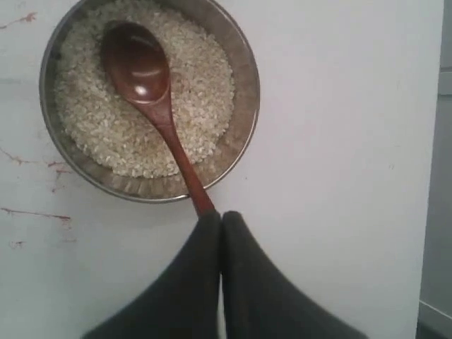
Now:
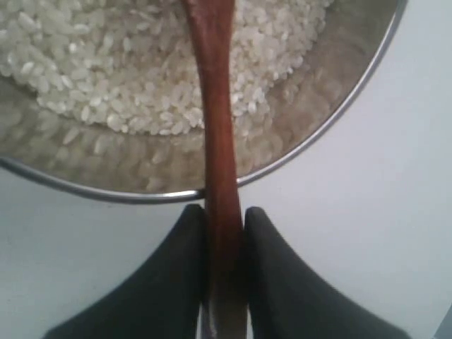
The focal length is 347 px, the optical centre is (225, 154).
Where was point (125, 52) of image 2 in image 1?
[145, 142]
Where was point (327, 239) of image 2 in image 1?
[291, 224]
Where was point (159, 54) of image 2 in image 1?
[160, 138]
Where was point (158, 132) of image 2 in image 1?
[167, 174]
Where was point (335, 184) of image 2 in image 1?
[284, 187]
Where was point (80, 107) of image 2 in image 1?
[131, 170]
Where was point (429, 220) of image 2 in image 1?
[365, 199]
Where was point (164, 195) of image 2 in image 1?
[175, 198]
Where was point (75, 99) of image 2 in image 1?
[128, 167]
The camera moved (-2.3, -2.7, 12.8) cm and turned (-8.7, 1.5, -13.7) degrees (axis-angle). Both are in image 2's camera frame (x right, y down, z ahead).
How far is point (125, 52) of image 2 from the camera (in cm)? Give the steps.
Match in image 1: (145, 142)
Lens distortion: small
With the camera's turn undone = (145, 142) rotated by (8.7, -1.5, 13.7) degrees = (145, 68)
Parallax in x = 145 - 125 = 20 px
Pixels from centre = 145 - 225 = -80 px
Depth = (focal length * move right - pixels from centre * move ahead) / parallax = (347 * (-2.3) - (-80) * 12.8) / 20 = (-798.1 - (-1024)) / 20 = 225.9 / 20 = 11.3 cm
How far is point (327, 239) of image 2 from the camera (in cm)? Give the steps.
Match in image 1: (291, 224)
Lens distortion: small
With the camera's turn undone = (291, 224) rotated by (8.7, -1.5, 13.7) degrees = (269, 183)
Parallax in x = 269 - 327 = -58 px
Pixels from centre = 269 - 225 = 44 px
Depth = (focal length * move right - pixels from centre * move ahead) / parallax = (347 * (-2.3) - 44 * 12.8) / (-58) = (-798.1 - 563.2) / (-58) = -1361.3 / (-58) = 23.5 cm
